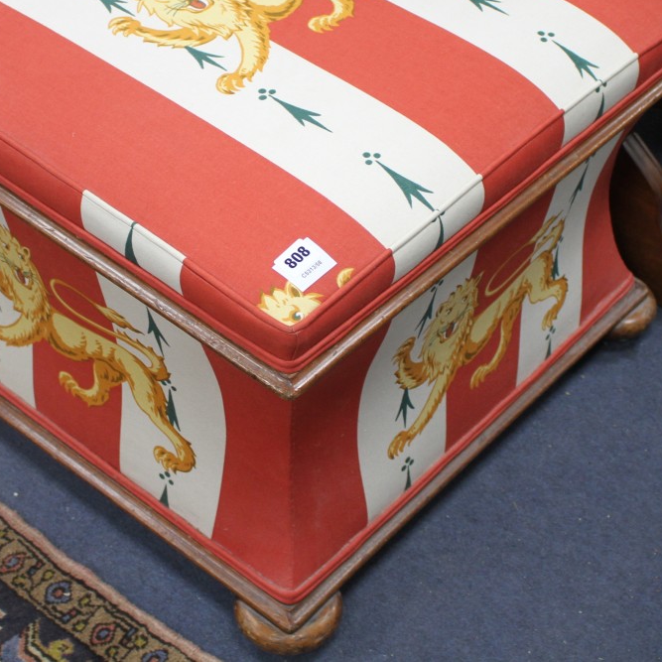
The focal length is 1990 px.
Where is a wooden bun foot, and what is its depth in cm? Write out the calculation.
Pixel: (285, 638)
Opposite edges: (242, 631), (337, 624)
Size in the image = sqrt((337 - 242)^2 + (631 - 624)^2) = 95 px
Physical size ≈ 8.1 cm
Distance = focal length * physical size / size in the image = 1990 * 8.1 / 95 = 169.7 cm
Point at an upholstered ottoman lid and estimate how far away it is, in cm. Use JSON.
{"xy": [268, 72], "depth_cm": 161.6}
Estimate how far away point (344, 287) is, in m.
1.49
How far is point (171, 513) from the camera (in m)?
1.75
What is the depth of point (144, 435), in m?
1.73
